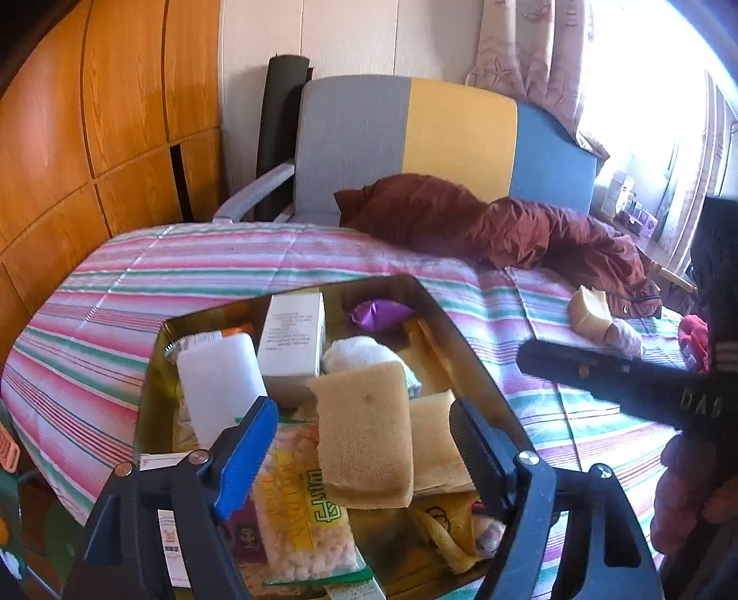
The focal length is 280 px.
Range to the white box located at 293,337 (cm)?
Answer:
approximately 22.7 centimetres
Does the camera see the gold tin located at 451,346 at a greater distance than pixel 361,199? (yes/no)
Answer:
no
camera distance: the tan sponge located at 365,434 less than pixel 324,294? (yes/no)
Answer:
yes
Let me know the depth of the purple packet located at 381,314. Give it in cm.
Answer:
approximately 27.3 centimetres
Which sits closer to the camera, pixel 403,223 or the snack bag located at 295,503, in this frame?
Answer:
the snack bag located at 295,503
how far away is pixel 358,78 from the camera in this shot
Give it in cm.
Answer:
approximately 69.8 centimetres
